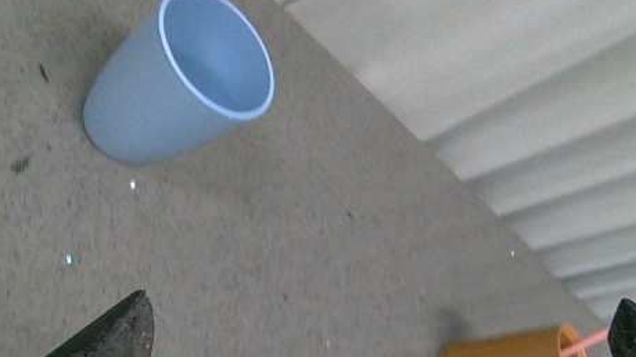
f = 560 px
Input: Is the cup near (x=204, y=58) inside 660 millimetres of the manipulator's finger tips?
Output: yes
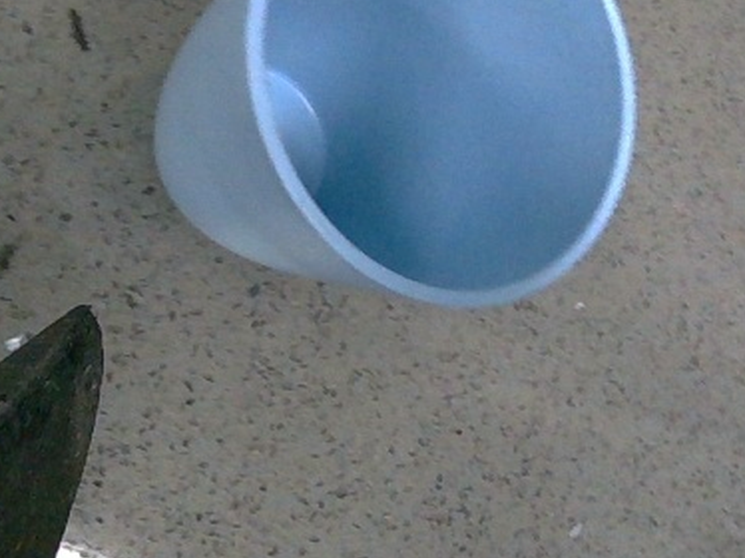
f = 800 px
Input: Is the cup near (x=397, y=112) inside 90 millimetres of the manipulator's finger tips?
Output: no
